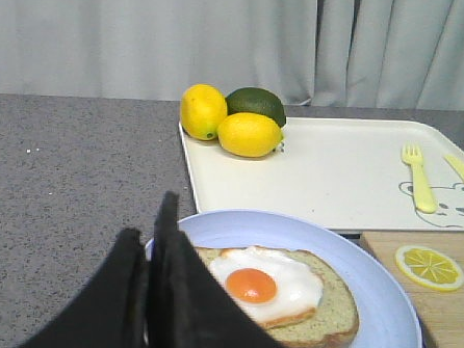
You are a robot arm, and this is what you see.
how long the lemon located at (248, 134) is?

8.1 cm

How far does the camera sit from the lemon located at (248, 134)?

64.1 cm

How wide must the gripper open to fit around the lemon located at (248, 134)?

5.5 cm

